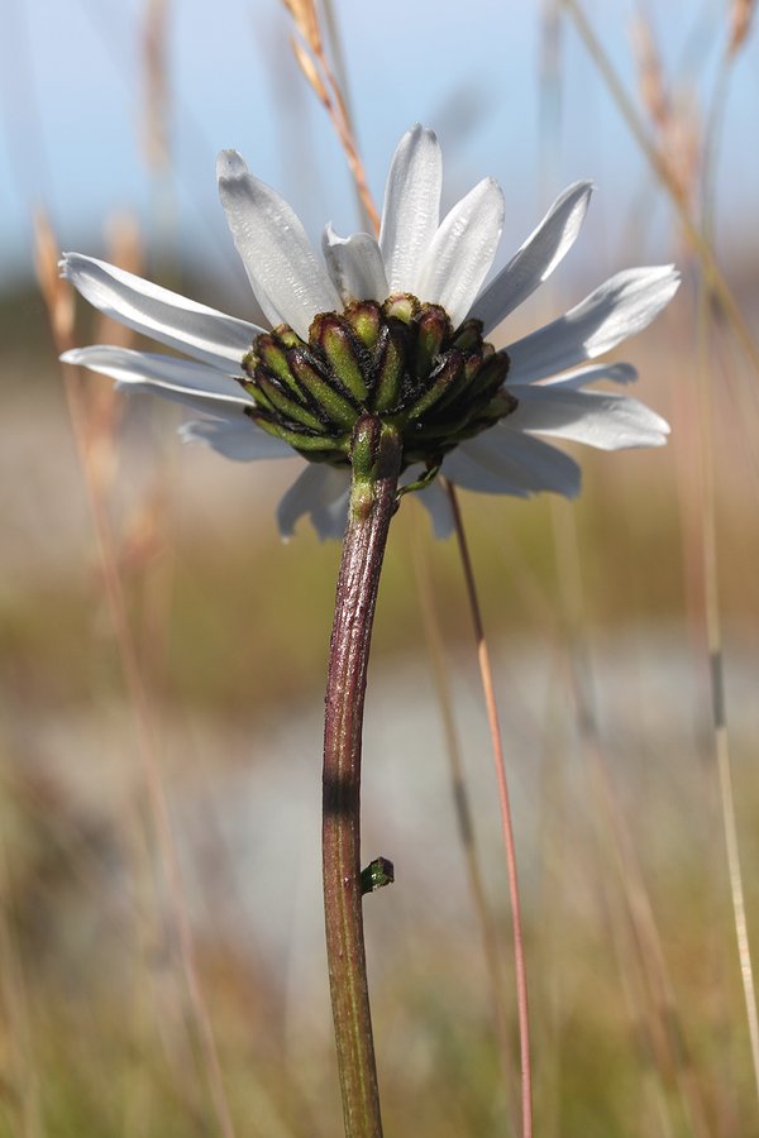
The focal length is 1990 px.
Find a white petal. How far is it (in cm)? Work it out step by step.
Position in the image: (160, 311)
Endpoints: (61, 266), (248, 349)
Size in pixels = sqrt((248 - 61)^2 + (349 - 266)^2) = 205 px
True size: about 1.4 cm
Depth = focal length * true size / size in pixels = 1990 * 1.4 / 205 = 13.6 cm
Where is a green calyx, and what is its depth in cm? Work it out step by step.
Position in the image: (377, 379)
Endpoints: (240, 382), (504, 379)
Size in pixels = sqrt((504 - 240)^2 + (382 - 379)^2) = 264 px
True size: about 1.8 cm
Depth = focal length * true size / size in pixels = 1990 * 1.8 / 264 = 13.6 cm
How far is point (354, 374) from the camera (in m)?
0.131
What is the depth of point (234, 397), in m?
0.139
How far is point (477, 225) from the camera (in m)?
0.131
